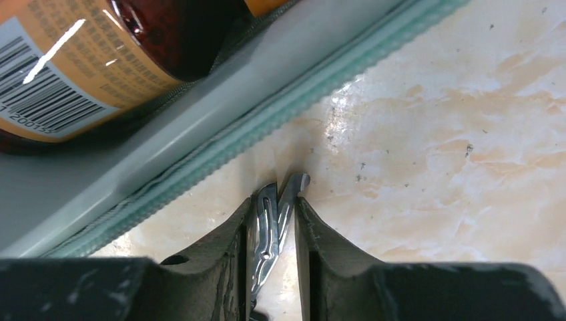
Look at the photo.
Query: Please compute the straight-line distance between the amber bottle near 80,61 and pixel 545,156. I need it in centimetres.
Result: roughly 18.8 centimetres
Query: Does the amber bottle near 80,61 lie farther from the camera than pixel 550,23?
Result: no
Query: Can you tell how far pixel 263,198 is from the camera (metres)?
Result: roughly 0.147 metres
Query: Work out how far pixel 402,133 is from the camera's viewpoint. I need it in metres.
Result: roughly 0.131 metres
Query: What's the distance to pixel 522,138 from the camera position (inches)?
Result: roughly 5.2 inches
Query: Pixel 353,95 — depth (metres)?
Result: roughly 0.123 metres
